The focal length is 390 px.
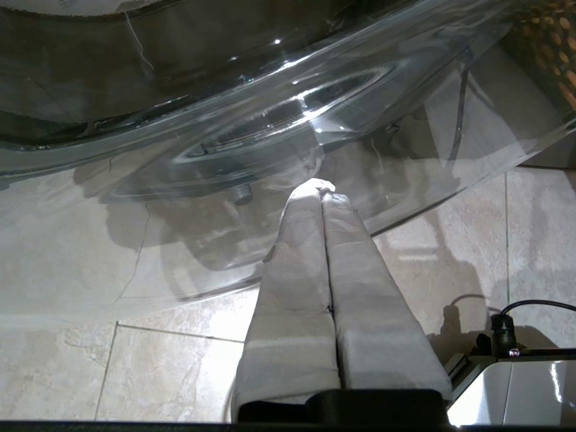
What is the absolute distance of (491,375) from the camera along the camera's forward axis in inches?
17.65

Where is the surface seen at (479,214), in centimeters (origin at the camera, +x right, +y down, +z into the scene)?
(37.8, -0.3, 77.7)

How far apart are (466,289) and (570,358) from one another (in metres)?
0.298

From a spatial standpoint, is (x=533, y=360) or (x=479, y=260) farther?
(x=479, y=260)

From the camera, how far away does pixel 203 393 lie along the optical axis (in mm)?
673

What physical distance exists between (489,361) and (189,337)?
1.588 ft

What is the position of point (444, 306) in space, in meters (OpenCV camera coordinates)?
(0.298, 0.172, 0.746)

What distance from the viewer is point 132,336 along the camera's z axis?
2.284ft

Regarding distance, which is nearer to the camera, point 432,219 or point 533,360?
point 533,360

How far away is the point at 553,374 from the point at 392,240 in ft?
1.175

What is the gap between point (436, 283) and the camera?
754 millimetres

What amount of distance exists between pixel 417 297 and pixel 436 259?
3.31 inches

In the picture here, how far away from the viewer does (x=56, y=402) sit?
2.170 ft

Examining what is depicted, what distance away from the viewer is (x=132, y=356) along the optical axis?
0.687 m

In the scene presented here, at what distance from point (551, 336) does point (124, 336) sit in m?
0.782

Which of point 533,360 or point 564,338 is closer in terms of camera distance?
point 533,360

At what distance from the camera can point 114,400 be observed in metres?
0.664

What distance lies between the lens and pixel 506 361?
1.477 feet

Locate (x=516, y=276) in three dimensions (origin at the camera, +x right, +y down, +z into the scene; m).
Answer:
(0.436, 0.115, 0.748)

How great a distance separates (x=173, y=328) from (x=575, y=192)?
824mm

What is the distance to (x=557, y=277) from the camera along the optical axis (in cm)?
74.1
